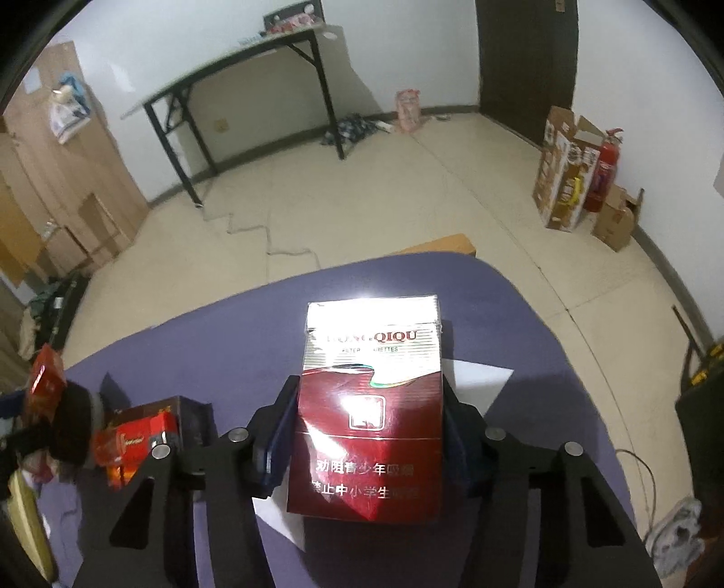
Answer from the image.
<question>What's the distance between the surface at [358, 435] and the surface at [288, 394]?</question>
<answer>about 3.0 centimetres</answer>
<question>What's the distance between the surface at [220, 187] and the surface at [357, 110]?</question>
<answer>about 92.9 centimetres</answer>
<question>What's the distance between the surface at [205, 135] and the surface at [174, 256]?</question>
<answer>about 82.9 centimetres</answer>
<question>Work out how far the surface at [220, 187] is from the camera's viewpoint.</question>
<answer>about 135.6 centimetres</answer>
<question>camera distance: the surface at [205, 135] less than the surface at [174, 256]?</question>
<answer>no</answer>
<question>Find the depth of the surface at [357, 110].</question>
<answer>about 141.8 centimetres</answer>
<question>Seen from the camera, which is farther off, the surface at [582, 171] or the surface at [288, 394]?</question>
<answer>the surface at [582, 171]</answer>
